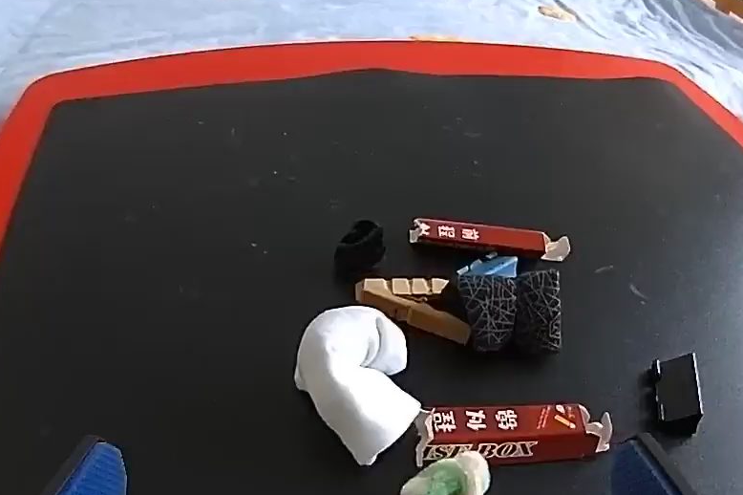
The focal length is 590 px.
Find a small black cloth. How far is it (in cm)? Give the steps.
Pixel: (359, 247)
Opposite edges: (336, 279), (381, 226)
Size in the image = √((381 − 336)² + (279 − 226)²) = 70 px
Actual size ≈ 3.8 cm
Distance = focal length × actual size ÷ size in the image = 590 × 3.8 ÷ 70 = 32.0 cm
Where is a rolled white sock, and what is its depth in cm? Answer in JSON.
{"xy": [352, 381], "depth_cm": 22.5}
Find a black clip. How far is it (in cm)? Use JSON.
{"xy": [677, 391], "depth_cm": 27.1}
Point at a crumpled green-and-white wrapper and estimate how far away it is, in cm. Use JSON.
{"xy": [448, 486], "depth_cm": 22.2}
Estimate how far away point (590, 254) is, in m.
0.354
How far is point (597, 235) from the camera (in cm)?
36.8
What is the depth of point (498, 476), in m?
0.245
